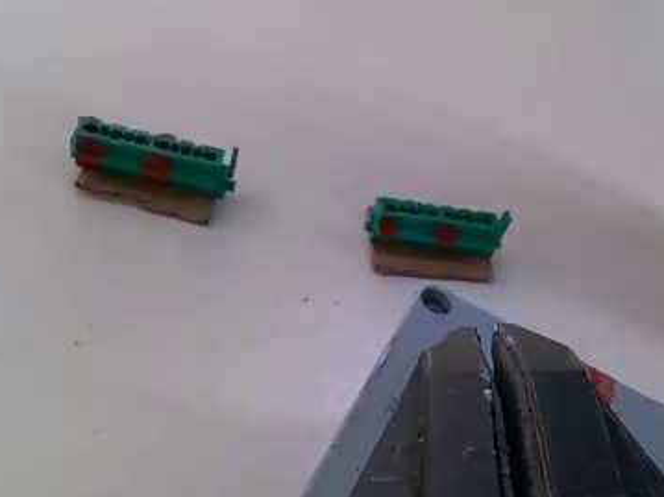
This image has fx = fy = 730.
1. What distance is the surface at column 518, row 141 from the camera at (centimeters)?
roughly 31.3cm
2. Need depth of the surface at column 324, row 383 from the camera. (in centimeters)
roughly 20.4cm
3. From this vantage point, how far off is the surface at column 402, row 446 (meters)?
roughly 0.070m
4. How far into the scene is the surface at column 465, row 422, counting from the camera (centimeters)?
roughly 6.9cm
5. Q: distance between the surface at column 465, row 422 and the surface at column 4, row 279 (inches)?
roughly 6.5in
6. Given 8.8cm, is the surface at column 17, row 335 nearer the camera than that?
no
